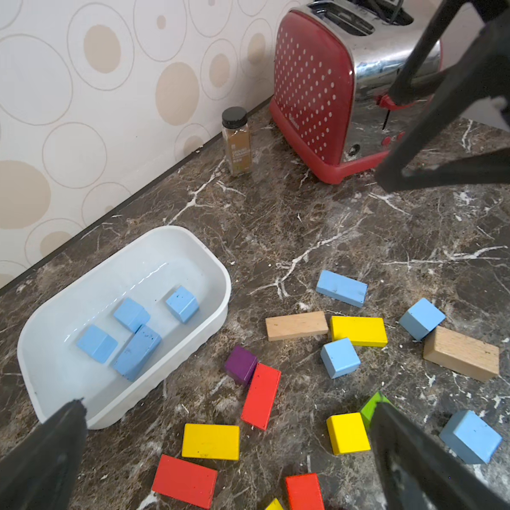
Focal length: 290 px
### To bring the blue brick at (471,438) horizontally closer to the yellow block at (211,441), is moving it leftward in the image the wrong way?
no

### Which side of the small red block at (185,480), right or left as the camera sees it, would you poke so that it slides closer to the blue brick at (471,438)?
left

